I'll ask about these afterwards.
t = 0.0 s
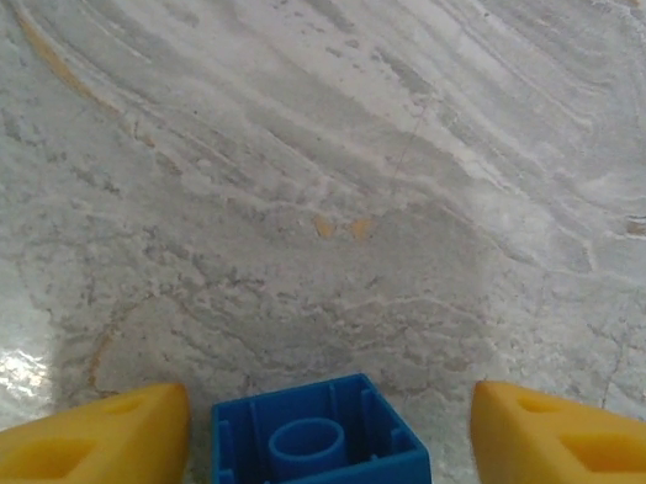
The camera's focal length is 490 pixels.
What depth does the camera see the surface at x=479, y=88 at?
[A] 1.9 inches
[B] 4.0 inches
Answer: B
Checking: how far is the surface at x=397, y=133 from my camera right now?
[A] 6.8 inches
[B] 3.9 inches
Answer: B
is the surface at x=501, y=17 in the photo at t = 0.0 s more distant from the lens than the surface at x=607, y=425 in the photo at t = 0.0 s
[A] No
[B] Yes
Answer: B
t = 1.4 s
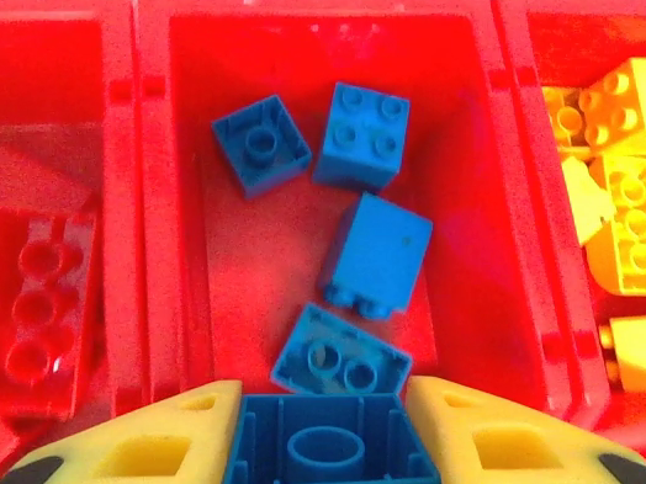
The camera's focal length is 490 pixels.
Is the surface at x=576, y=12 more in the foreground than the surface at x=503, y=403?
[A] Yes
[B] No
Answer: B
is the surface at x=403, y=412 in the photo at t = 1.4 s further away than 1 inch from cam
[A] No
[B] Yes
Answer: B
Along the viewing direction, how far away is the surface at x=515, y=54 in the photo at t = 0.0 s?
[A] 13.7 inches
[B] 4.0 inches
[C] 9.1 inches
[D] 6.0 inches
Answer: B
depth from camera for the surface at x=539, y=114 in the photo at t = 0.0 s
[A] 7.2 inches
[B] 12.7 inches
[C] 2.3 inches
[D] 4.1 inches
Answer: D
